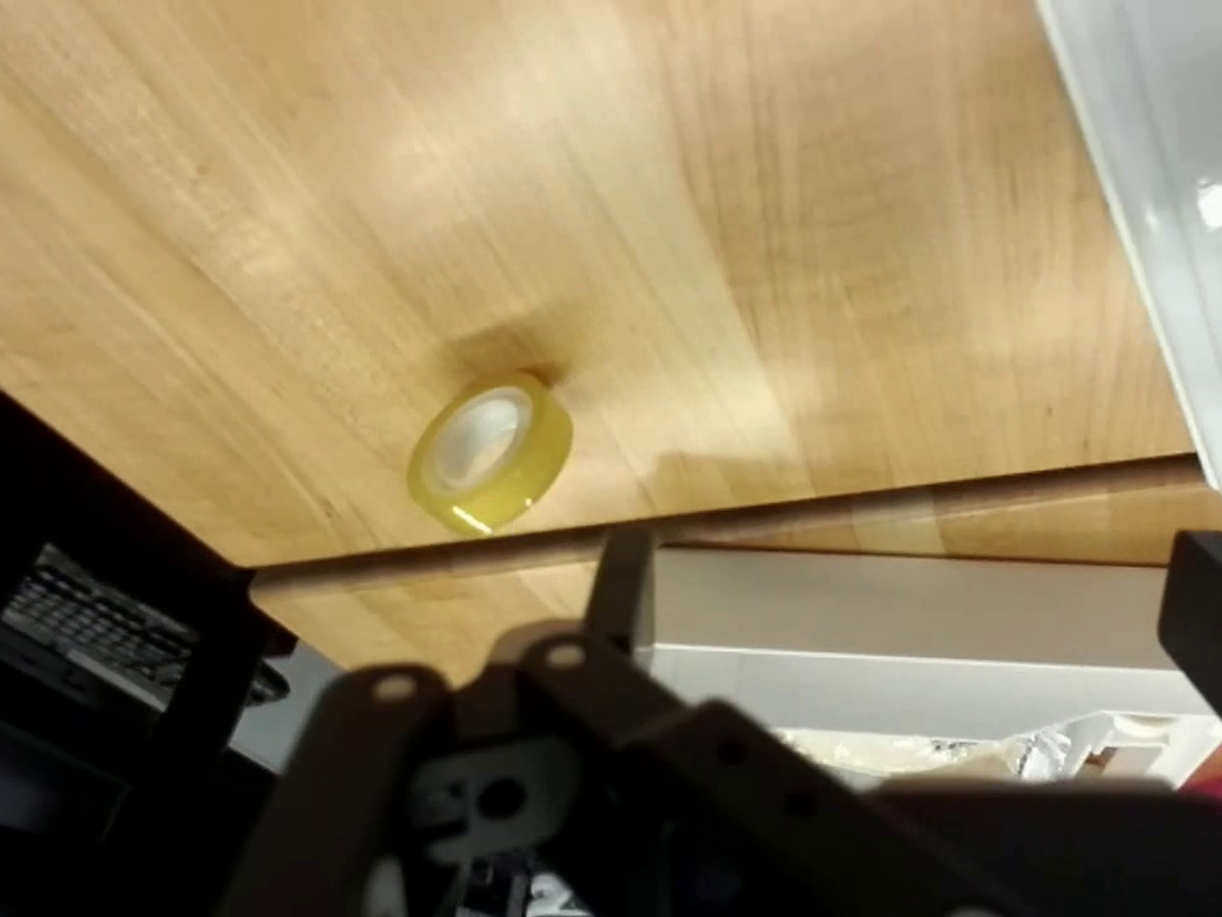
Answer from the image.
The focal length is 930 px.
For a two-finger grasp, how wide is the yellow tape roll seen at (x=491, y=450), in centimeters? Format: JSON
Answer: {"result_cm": 4.4}
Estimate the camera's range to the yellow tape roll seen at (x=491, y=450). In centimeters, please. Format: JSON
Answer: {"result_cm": 25.2}
